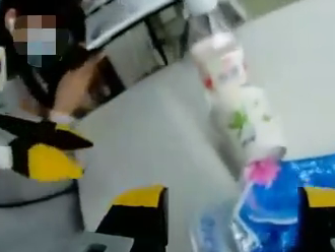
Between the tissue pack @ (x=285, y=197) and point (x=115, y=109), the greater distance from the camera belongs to point (x=115, y=109).
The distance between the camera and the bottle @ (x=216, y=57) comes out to 20.1 centimeters.
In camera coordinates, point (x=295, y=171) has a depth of 17.8 centimeters.
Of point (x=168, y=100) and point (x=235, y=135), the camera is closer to point (x=235, y=135).
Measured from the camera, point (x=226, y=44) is 20.0 centimeters away.
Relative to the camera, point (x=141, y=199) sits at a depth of 10.1 centimeters.
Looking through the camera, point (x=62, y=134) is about 22.2 centimeters away.
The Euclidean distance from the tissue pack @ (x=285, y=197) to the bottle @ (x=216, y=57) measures 15.1 centimeters.
